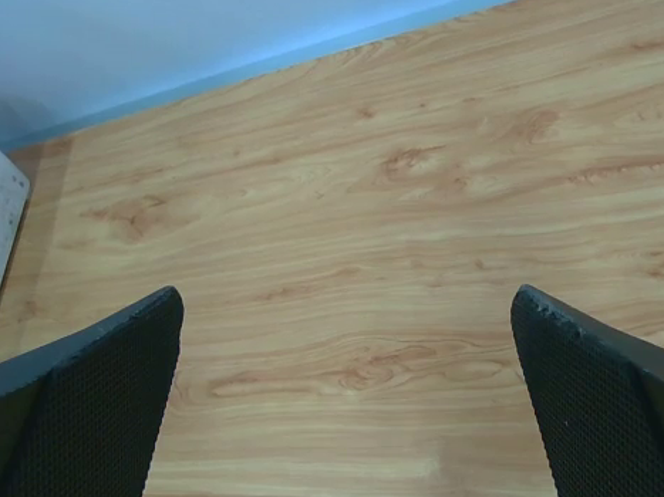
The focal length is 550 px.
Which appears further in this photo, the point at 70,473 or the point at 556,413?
the point at 556,413

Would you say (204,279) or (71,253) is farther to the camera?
(71,253)

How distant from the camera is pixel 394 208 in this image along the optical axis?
48.6cm

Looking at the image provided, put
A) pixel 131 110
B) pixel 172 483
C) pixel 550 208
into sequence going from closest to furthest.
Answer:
1. pixel 550 208
2. pixel 172 483
3. pixel 131 110

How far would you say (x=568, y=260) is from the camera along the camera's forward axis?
406 millimetres

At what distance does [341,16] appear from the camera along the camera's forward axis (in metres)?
0.57

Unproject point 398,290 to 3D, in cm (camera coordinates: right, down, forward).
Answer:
(5.6, 3.5, 45.7)

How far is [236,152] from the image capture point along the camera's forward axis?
0.59 meters

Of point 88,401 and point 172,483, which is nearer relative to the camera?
point 88,401

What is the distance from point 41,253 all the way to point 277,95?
346mm

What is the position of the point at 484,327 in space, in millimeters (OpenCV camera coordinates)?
(116, 60, 416)

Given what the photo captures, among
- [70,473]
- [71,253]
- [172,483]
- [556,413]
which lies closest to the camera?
[70,473]

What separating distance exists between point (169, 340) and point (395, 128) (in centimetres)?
40.9

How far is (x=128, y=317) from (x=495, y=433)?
33.0 cm

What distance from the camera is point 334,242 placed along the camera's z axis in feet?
1.64

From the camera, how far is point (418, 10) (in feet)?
1.81

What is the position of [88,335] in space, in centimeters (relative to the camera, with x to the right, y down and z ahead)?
(-4.8, 1.7, 11.1)

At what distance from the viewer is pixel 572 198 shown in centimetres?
42.0

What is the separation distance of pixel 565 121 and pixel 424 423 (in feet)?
0.88

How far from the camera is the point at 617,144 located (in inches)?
16.51

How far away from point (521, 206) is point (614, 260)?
0.268ft

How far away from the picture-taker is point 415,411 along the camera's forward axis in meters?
0.42

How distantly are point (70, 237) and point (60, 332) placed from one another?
116 millimetres
